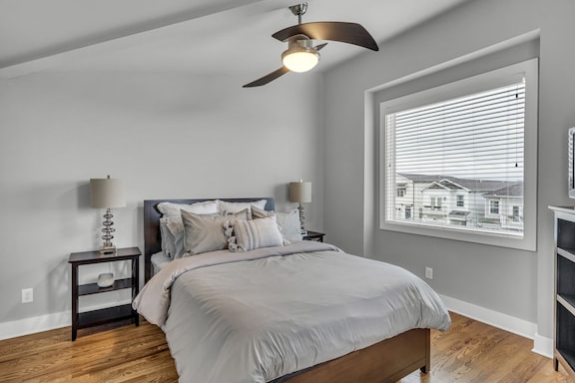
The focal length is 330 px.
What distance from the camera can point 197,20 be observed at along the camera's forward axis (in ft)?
7.31

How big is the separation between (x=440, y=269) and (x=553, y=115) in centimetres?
179

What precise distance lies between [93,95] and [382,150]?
3273mm

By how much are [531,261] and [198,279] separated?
8.94 ft

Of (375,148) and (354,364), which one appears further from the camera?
(375,148)

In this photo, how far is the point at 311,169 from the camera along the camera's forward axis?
4658mm

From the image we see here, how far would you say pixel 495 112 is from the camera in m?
3.05

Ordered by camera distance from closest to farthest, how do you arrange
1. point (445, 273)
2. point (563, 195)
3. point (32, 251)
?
1. point (563, 195)
2. point (32, 251)
3. point (445, 273)

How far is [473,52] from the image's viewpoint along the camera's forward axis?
9.76ft

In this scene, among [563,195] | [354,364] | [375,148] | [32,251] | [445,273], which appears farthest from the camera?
[375,148]

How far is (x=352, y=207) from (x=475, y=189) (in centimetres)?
148

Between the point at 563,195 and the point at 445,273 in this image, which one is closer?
the point at 563,195

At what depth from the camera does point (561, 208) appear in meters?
2.18

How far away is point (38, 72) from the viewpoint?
2.91 meters

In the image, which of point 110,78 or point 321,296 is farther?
point 110,78

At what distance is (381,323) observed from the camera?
1.92 meters

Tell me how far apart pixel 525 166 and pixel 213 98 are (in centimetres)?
317

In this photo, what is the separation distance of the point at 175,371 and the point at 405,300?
5.44ft

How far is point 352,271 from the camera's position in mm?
2355

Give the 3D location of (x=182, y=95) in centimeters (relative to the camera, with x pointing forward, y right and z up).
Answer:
(362, -118, 108)

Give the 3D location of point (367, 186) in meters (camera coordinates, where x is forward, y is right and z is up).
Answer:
(4.20, 1.02, 0.07)

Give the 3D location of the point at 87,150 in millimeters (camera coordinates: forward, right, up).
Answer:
(3142, -1955, 405)

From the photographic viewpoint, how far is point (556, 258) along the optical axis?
232cm
